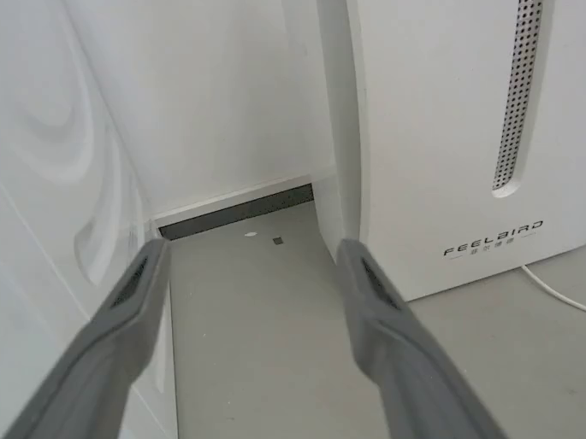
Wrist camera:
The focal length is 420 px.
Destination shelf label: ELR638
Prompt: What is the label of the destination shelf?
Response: ELR638

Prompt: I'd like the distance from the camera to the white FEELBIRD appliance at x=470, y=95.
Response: 45.6 cm.

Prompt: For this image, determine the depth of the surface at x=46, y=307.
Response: 28.3 cm.

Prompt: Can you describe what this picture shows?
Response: Two grey gripper fingers point toward a grey floor between white panels, with a white FEELBIRD unit on the right and a few small bits on the floor.

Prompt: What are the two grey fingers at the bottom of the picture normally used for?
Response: Gripping and picking up objects

